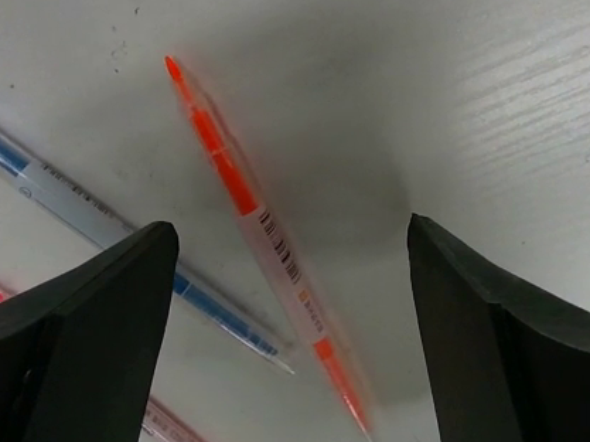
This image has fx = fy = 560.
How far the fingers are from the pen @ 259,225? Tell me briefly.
Around 12 millimetres to the pen @ 259,225.
